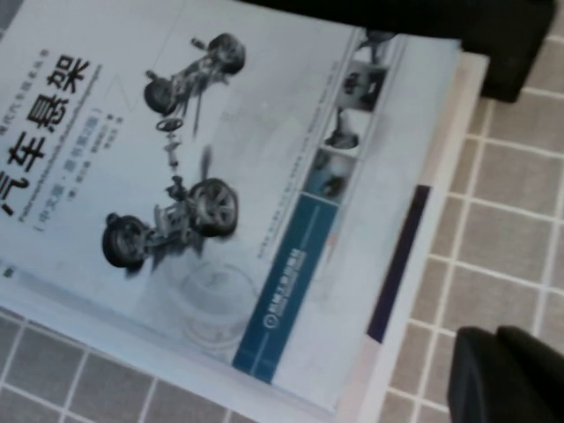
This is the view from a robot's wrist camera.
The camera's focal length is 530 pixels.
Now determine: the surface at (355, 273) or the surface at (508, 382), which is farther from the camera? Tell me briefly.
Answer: The surface at (355, 273).
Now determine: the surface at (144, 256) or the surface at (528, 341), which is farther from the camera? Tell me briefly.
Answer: The surface at (144, 256).
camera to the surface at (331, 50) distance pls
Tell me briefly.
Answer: 11.4 inches from the camera.
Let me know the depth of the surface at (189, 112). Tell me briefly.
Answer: About 11.8 inches.
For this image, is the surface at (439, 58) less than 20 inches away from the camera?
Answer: Yes
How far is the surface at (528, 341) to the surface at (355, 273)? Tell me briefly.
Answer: About 6.2 inches apart.
